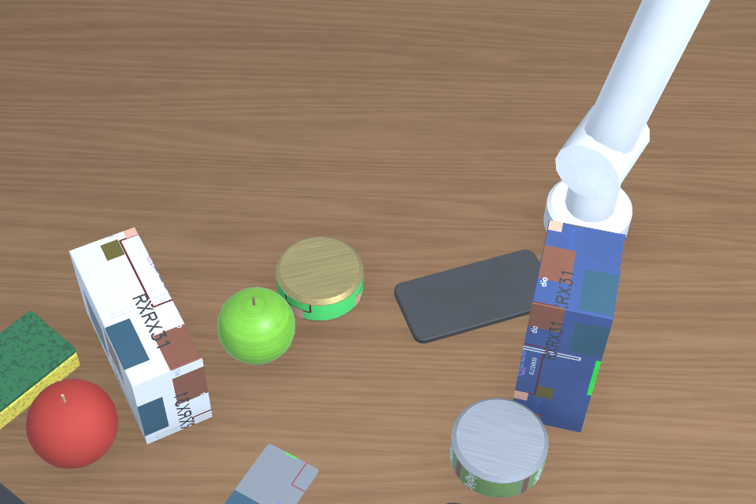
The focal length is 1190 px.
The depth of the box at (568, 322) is 0.965m.
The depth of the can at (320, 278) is 1.148m.
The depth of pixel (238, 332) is 1.080m.
